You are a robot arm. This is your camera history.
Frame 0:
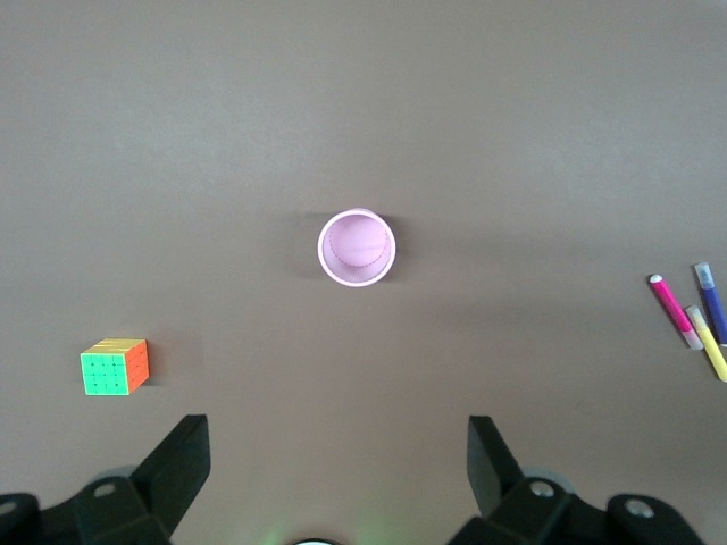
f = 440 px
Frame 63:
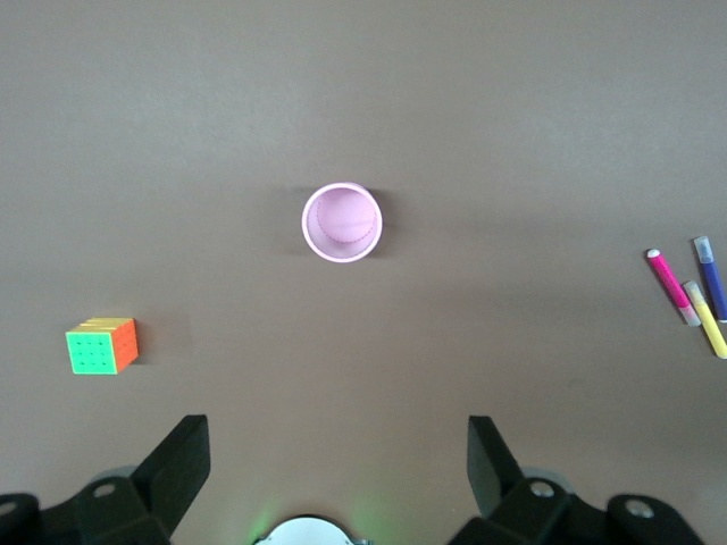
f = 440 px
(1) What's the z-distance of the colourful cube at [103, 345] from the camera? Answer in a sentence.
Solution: I'd say 0.575m.
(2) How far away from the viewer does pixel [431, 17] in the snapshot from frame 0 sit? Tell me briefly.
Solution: 0.548m from the camera.
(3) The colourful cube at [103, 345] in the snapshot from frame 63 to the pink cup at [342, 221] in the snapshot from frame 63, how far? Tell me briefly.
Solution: Around 0.354m, point to point.
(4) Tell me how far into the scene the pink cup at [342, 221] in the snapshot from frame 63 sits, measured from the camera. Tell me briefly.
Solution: Maybe 0.587m.
